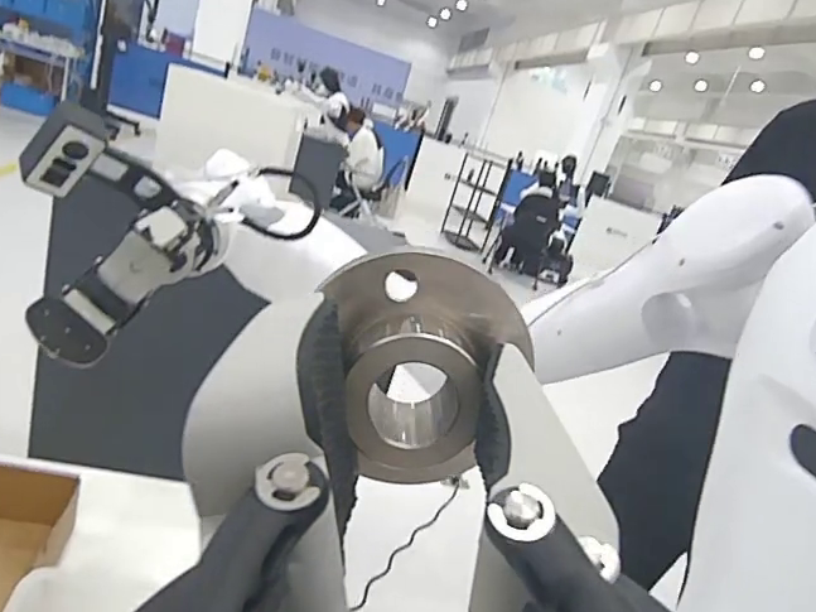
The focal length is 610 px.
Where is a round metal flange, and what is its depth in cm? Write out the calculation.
Location: (428, 323)
Opposite edges: (413, 249), (456, 473)
Span in pixels = sqrt((456 - 413)**2 + (473 - 249)**2) = 228 px
Physical span ~ 5.2 cm
Depth = focal length * physical span / span in pixels = 610 * 5.2 / 228 = 13.9 cm
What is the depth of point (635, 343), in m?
0.539
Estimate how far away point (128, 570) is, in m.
0.608
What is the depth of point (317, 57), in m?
6.933
